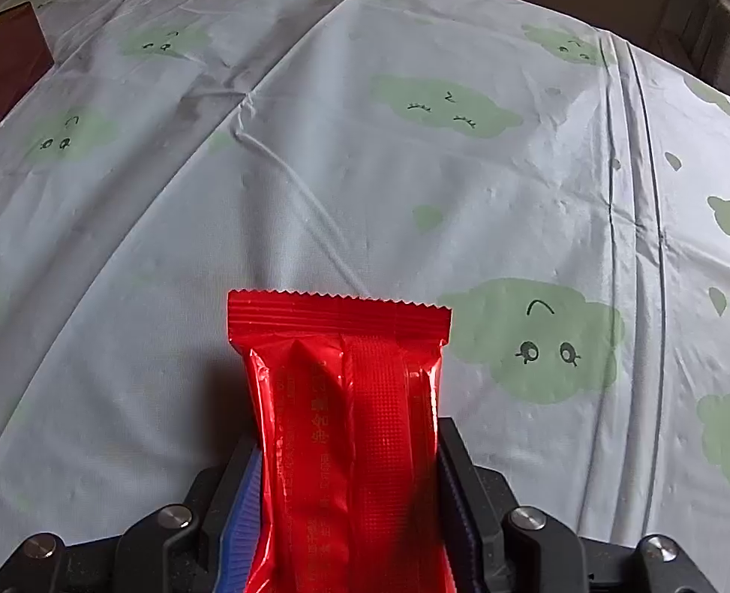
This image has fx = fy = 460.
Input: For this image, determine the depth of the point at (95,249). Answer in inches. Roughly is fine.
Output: It's roughly 6 inches from the lens.
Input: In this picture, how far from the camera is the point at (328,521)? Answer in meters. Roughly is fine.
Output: That's 0.10 meters.
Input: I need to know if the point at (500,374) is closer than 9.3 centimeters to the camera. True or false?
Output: false
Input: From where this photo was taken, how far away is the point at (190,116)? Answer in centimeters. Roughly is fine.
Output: The depth is 19 centimeters.
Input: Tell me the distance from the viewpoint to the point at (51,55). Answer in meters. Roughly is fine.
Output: It's about 0.24 meters away.
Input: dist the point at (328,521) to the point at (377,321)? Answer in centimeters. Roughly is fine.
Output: The distance is about 5 centimeters.
